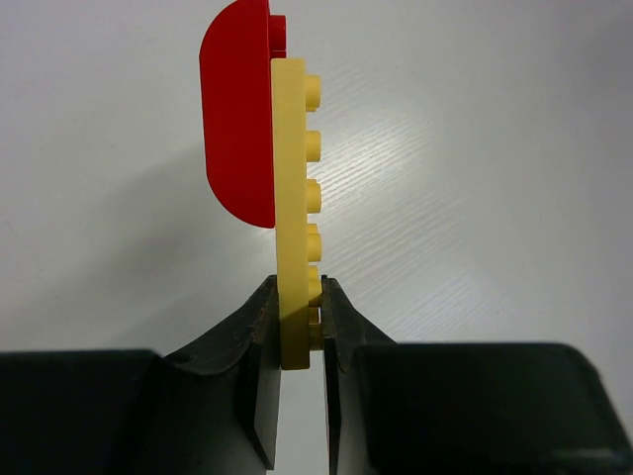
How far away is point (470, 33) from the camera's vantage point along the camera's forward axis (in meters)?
0.283

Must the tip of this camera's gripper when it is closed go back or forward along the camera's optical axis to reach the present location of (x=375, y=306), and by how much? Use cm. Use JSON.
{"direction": "forward", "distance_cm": 11.7}

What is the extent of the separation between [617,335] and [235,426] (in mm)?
364

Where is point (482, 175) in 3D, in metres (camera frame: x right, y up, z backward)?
(0.120, 0.046, -0.285)

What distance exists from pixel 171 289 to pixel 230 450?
0.188 m

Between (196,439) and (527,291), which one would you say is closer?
(196,439)

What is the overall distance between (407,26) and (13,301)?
1.002ft

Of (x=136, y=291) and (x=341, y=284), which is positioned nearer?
(x=136, y=291)

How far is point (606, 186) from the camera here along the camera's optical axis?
1.022 ft

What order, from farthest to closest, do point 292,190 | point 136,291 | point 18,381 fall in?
point 136,291
point 292,190
point 18,381

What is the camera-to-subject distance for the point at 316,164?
257 millimetres

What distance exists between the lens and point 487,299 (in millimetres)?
286

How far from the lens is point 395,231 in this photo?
27.0cm

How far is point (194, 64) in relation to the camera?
0.240 m

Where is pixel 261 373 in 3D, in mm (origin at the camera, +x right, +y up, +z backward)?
(-12, -29, -81)

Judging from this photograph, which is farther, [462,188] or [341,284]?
[462,188]

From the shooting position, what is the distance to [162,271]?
0.236 m

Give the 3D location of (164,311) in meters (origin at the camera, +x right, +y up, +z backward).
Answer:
(-0.095, -0.045, -0.236)

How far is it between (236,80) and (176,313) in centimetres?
17.1

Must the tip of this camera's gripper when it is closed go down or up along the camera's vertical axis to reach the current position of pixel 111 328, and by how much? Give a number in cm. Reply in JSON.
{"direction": "down", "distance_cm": 3.5}

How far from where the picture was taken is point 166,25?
23.6cm

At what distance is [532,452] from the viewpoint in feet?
0.094

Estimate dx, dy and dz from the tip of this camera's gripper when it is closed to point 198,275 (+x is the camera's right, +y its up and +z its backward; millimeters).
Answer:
(-69, -5, -92)

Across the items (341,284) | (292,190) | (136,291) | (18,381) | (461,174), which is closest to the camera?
(18,381)

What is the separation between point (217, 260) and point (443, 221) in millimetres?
160

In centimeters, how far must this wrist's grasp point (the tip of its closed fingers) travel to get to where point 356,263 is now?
11.9
